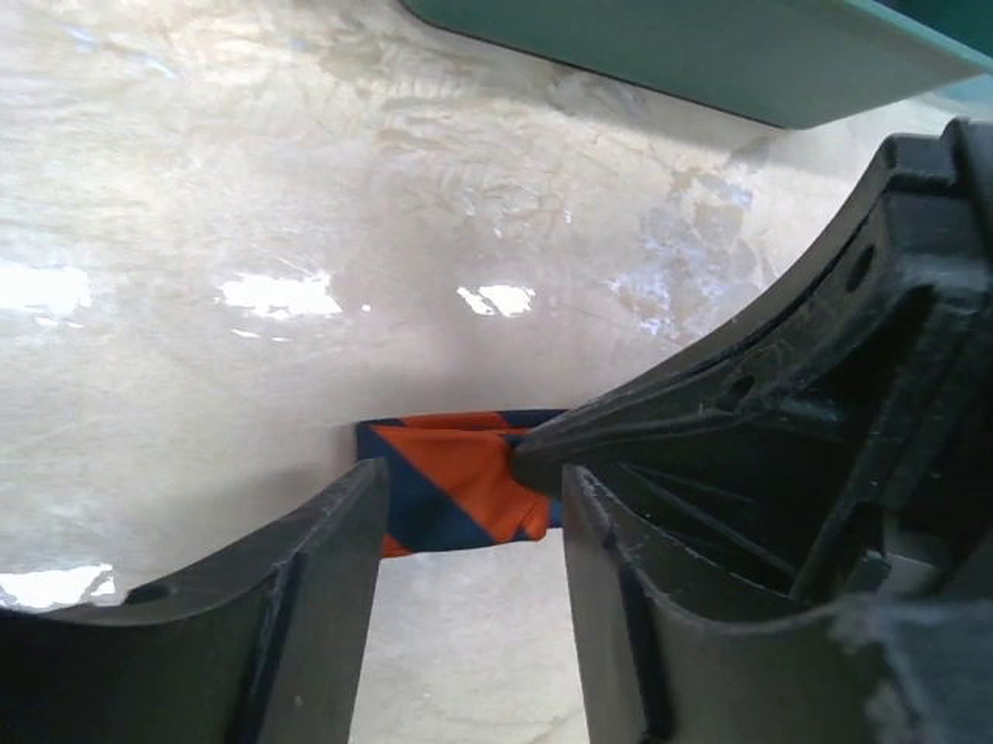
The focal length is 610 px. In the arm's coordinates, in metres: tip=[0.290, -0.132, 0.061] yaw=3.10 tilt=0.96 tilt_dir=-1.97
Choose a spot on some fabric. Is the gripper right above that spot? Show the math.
Fabric: at (456, 499)
Where the gripper would land: (434, 465)
Error right in the picture ≈ 0.007 m
Error up in the picture ≈ -0.010 m
Picture right, in the arm's axes = (cos(yaw), sin(yaw)) = (cos(3.10), sin(3.10)) = (-0.999, 0.042)
Picture up, in the arm's axes = (-sin(yaw), cos(yaw)) = (-0.042, -0.999)
Move = error right · picture right + error up · picture up = 0.007 · (-0.999, 0.042) + (-0.010) · (-0.042, -0.999) = (-0.007, 0.010) m
New position = tip + move = (0.290, -0.132) + (-0.007, 0.010) = (0.283, -0.122) m
Distance to move = √((-0.007)² + 0.010²) = 0.012 m
Lined up (within 0.02 m)? 0.012 < 0.02, so yes
